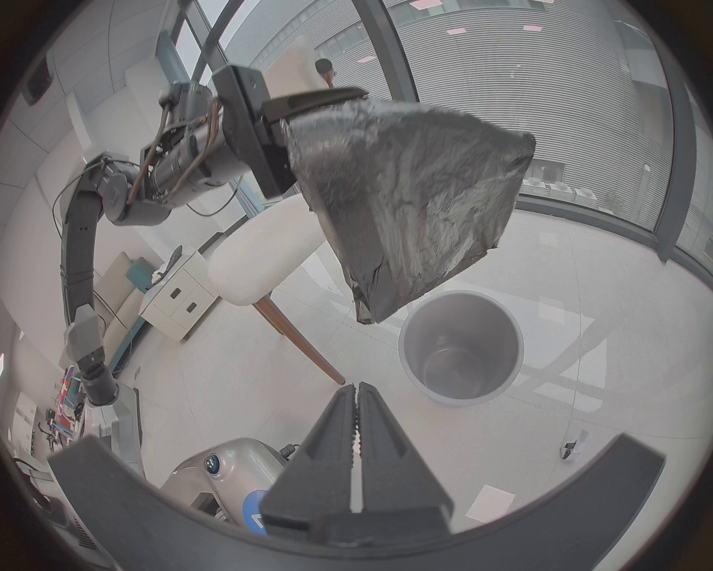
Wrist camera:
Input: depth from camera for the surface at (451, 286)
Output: Somewhere near 61.9 cm.
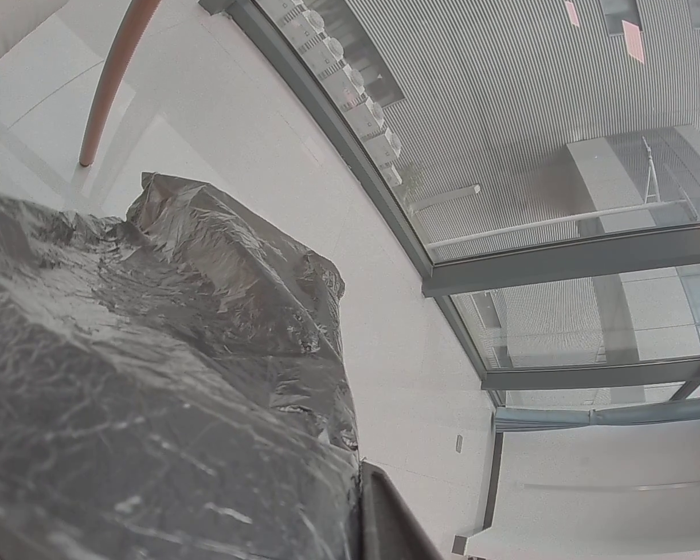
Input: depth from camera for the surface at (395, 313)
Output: Somewhere near 114.1 cm.
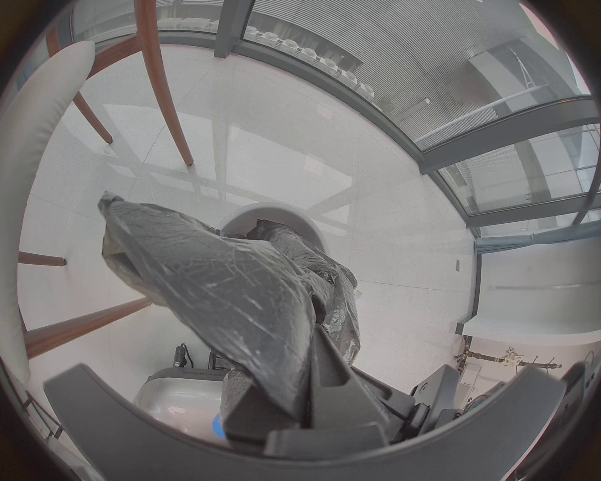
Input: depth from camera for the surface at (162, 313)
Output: Somewhere near 35.0 cm.
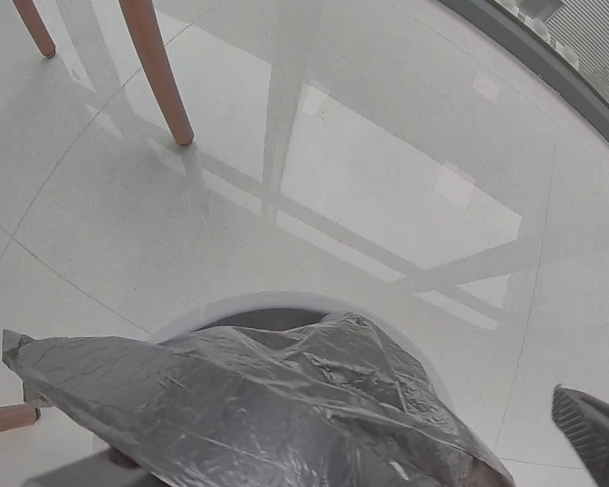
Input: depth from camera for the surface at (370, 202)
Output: Somewhere near 42.8 cm.
